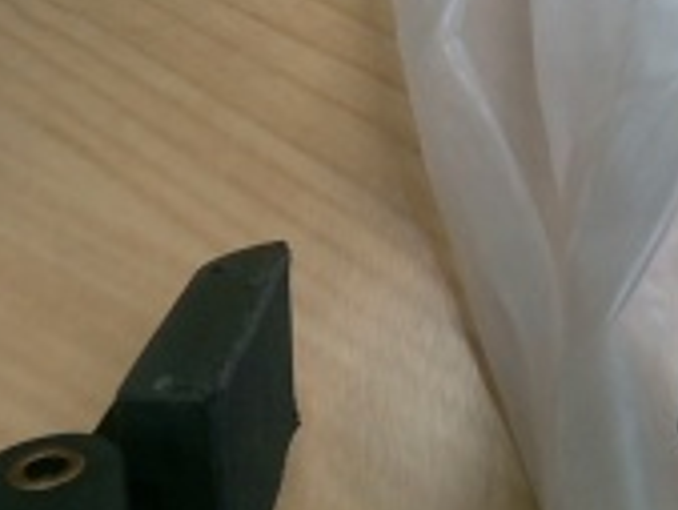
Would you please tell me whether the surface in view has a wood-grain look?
Yes, it does.
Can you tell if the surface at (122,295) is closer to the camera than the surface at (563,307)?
no
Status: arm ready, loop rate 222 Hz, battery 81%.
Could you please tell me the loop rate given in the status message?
It is 222 Hz.
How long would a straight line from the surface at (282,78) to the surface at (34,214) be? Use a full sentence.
The surface at (34,214) lies at a distance from the surface at (282,78) of about 4 centimetres.
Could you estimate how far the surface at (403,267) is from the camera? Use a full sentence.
The picture puts the surface at (403,267) at a depth of 13 centimetres.
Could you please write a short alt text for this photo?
A gripper finger beside translucent, crinkled plastic on a light wooden surface.
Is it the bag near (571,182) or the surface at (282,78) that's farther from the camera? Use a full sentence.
Out of the bag near (571,182) and the surface at (282,78), the one further from the camera is the surface at (282,78).
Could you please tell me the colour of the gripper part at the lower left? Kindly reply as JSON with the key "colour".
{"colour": "black"}
